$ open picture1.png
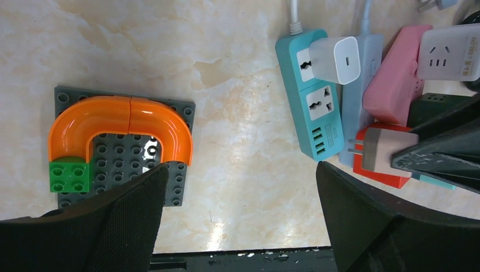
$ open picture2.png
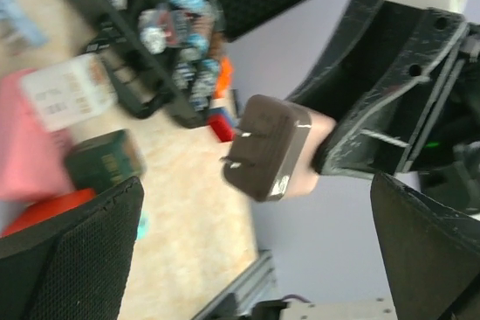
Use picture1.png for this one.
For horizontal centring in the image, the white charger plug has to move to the left.
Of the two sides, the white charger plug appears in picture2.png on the left.
